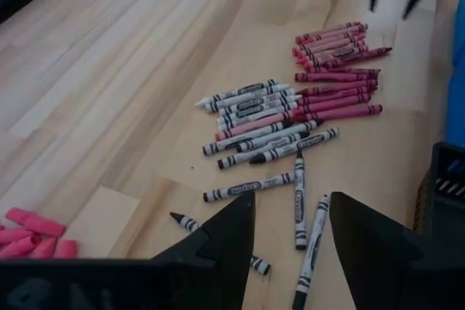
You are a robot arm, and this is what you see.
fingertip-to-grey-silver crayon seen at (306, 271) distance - 11.7 cm.
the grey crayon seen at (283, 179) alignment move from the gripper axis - Right: 0.2 cm, then down: 4.6 cm.
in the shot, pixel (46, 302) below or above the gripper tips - Below.
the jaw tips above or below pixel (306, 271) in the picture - Above.
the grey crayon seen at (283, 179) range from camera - 24.3 cm.
